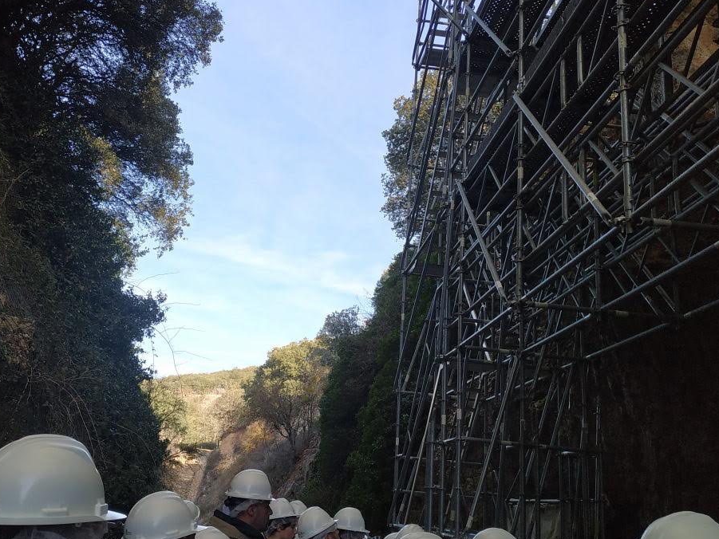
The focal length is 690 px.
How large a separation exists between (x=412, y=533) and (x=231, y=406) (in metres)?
36.6

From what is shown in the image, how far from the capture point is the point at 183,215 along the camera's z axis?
18.1m

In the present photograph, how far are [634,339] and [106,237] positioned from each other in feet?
28.9

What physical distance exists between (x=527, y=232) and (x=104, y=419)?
619 cm

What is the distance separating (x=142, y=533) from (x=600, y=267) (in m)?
4.27

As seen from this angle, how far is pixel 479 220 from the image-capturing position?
10.1 metres

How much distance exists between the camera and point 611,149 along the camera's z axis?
291 inches

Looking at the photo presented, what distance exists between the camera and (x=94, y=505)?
1.91m

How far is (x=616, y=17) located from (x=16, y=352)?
22.8ft

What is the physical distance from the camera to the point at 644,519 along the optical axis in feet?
27.3

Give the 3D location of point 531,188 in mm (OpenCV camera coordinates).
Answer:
(1706, -807, 6982)

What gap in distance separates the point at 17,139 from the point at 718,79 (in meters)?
10.1

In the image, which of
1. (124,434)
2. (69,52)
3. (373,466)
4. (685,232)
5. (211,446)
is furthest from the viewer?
(211,446)

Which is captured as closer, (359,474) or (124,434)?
(124,434)

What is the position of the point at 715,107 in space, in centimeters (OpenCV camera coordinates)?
(340, -155, 679)

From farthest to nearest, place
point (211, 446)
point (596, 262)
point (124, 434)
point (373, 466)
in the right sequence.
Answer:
point (211, 446) → point (373, 466) → point (124, 434) → point (596, 262)

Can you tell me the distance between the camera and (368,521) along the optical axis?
46.6 ft

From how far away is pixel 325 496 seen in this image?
17187 mm

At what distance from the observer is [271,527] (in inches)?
199

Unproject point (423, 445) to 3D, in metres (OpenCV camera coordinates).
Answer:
(0.86, 2.40, 9.43)

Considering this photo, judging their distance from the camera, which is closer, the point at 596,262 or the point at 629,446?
the point at 596,262

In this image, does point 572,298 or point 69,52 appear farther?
point 69,52

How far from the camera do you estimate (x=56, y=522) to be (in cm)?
181
